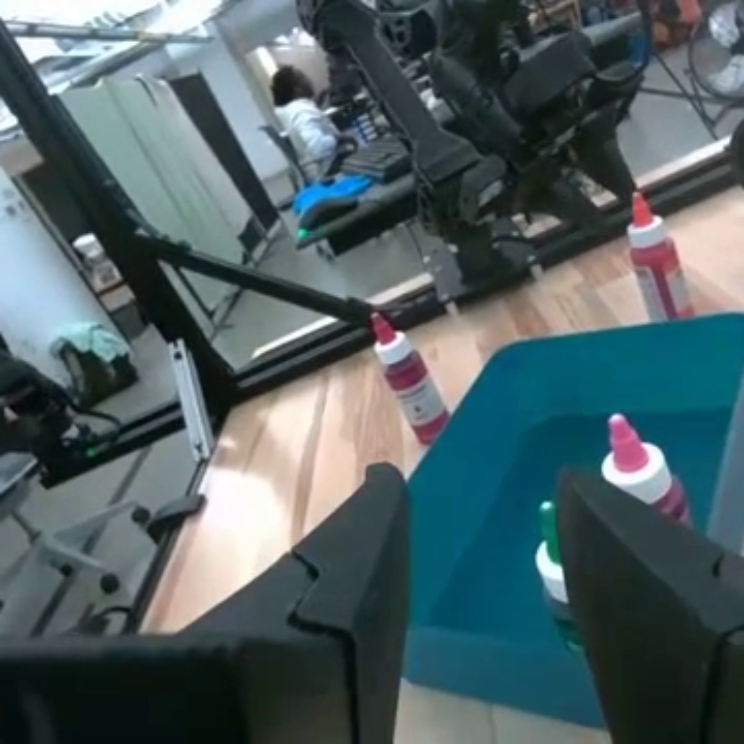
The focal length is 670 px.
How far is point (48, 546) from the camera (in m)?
2.498
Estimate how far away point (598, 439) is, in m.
0.481
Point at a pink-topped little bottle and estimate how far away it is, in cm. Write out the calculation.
Location: (635, 472)
Edges: (609, 443), (689, 518)
Apparent size = √((689 − 609)² + (518 − 443)²) = 110 px
Real size ≈ 5.1 cm
Distance = focal length × real size / apparent size = 670 × 5.1 / 110 = 31.1 cm
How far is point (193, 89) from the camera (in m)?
4.794
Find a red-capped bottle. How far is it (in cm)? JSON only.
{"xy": [410, 381], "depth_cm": 54.6}
